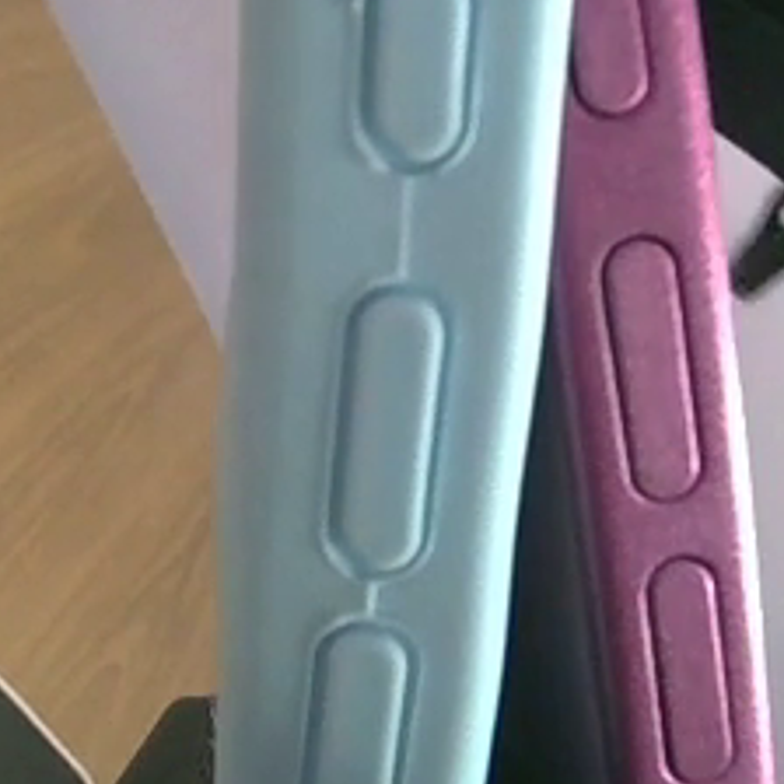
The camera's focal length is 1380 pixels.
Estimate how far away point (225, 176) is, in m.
0.757
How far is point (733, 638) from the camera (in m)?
0.075
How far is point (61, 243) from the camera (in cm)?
61.7
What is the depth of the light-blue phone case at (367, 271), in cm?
5.8
